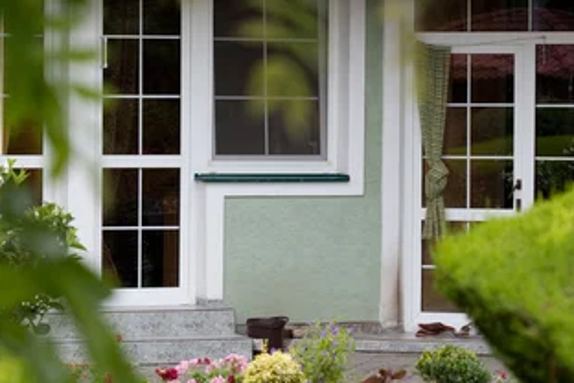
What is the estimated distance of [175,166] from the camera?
23138 mm

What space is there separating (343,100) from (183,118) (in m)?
1.42

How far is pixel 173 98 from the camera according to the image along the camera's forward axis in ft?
75.5

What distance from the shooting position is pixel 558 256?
22.7ft

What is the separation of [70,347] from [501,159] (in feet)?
13.8

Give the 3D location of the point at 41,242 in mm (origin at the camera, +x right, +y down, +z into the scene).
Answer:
(-186, 38, 2244)

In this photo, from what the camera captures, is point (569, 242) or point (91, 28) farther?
point (91, 28)

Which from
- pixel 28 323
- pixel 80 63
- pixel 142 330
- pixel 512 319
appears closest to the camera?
pixel 80 63

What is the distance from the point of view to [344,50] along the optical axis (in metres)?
23.6

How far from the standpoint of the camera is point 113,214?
23.0 metres

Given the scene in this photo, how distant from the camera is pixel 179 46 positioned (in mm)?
22987

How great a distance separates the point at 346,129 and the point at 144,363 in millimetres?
3087

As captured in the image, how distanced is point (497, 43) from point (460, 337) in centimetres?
238

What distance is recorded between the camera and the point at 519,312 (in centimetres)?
666

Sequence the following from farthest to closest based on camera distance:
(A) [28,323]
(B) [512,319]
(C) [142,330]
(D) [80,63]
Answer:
(C) [142,330], (A) [28,323], (B) [512,319], (D) [80,63]

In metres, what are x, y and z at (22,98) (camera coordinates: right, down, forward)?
(-0.19, -0.07, 2.08)

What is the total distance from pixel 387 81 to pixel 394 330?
1.98m

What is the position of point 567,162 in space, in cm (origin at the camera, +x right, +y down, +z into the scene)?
(220, -22, 2337)

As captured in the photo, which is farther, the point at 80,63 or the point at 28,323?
the point at 28,323

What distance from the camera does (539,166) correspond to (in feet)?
77.1

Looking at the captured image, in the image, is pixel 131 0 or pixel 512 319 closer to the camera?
pixel 512 319

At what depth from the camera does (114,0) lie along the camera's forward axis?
2282 cm

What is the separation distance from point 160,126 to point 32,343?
2088 centimetres
